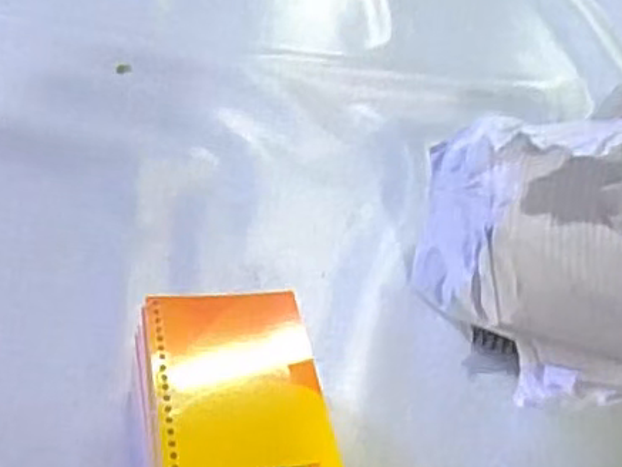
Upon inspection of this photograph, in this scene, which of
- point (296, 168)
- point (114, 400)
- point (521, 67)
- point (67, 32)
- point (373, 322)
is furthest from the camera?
point (521, 67)

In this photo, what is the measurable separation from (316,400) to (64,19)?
0.513 metres

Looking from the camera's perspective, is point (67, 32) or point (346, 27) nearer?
point (67, 32)

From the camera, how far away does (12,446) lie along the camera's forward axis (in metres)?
0.421

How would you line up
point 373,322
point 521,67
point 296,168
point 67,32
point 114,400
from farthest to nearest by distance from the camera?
point 521,67
point 67,32
point 296,168
point 373,322
point 114,400

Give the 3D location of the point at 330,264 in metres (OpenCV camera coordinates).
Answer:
(0.012, 0.021, 0.557)

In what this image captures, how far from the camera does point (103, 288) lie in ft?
1.687

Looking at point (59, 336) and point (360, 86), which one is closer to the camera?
point (59, 336)

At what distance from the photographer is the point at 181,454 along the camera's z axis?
14.15 inches

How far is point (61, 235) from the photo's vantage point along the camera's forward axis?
543 millimetres

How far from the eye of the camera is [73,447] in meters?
0.427

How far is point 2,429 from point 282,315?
0.164 m

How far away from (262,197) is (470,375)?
19.3 centimetres

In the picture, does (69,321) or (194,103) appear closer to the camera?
(69,321)

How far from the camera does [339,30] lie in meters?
0.832

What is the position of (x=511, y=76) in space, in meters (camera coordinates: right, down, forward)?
(0.183, -0.145, 0.808)

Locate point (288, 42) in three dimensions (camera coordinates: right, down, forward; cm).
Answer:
(-2.4, -18.0, 79.5)

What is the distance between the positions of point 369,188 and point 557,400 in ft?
0.760

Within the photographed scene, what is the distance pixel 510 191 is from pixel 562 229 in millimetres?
150

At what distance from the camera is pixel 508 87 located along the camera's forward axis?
773mm

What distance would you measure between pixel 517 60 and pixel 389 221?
0.320 metres

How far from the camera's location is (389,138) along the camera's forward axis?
68.6 centimetres

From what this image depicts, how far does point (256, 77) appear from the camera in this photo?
72.5cm
